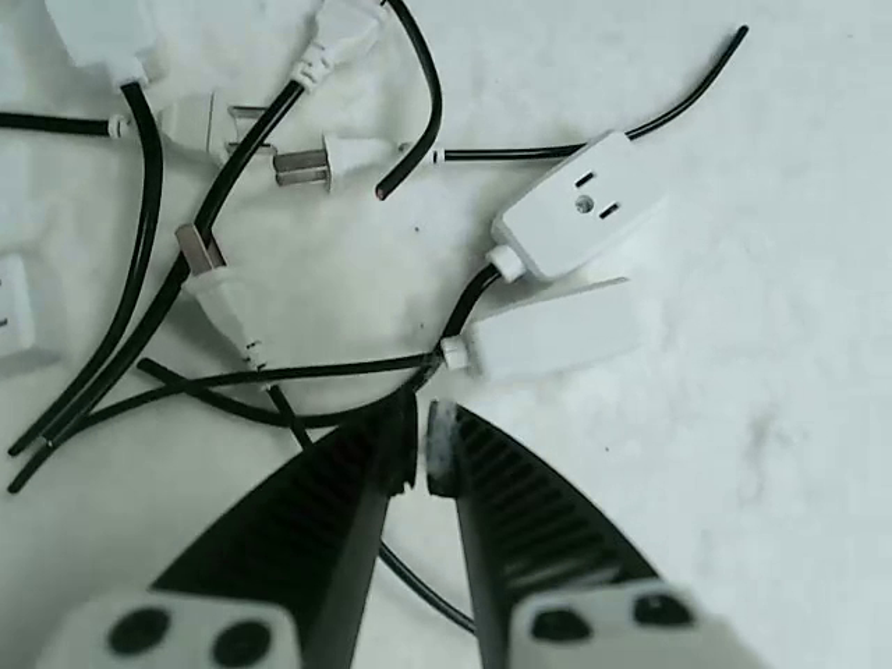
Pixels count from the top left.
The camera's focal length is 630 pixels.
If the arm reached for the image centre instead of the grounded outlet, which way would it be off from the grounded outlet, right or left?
left
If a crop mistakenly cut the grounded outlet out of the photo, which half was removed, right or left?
right
